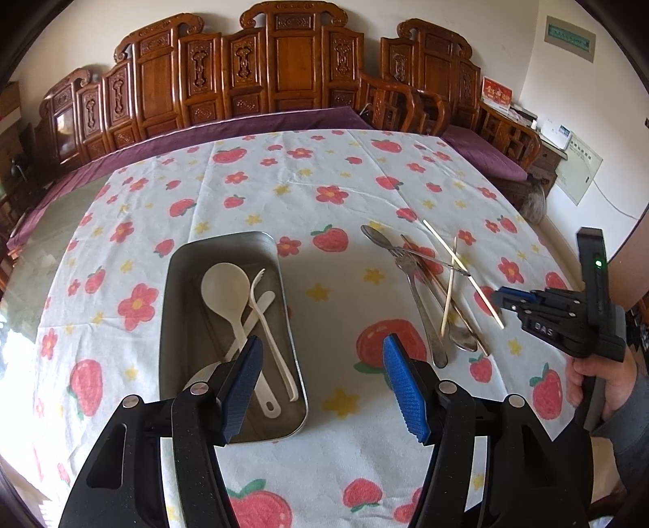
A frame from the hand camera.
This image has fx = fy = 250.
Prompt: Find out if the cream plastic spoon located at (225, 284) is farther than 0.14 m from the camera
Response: yes

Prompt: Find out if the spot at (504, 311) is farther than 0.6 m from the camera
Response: no

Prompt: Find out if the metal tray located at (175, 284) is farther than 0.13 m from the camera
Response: yes

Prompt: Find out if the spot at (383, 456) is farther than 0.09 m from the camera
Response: yes

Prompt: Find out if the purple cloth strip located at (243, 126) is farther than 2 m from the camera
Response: no

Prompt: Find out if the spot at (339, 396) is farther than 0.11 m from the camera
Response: yes

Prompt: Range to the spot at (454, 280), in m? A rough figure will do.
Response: 0.31

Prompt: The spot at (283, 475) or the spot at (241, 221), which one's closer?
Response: spot at (283, 475)

